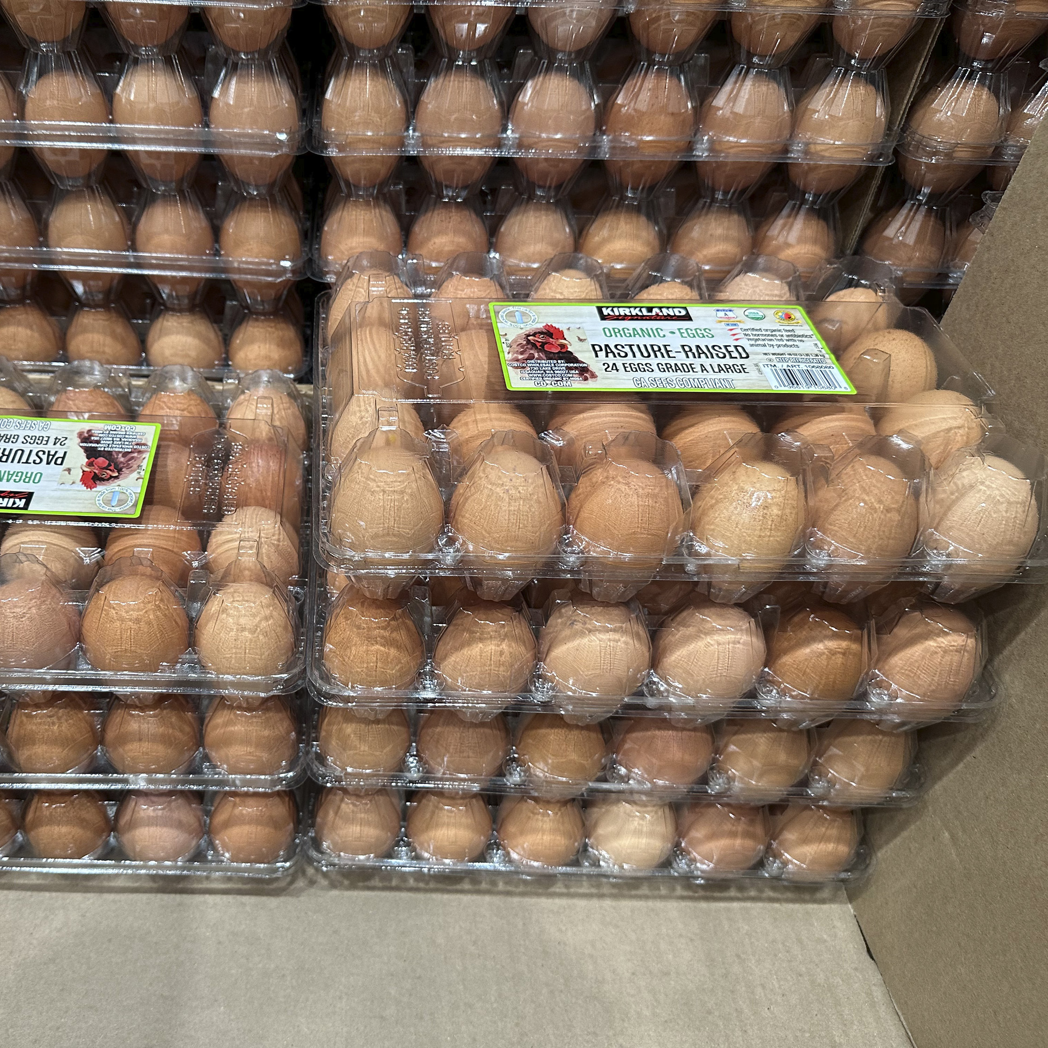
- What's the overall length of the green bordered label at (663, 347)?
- 15.7 cm
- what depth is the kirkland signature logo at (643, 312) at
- 55.5 cm
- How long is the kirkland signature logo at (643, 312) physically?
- 4.6 cm
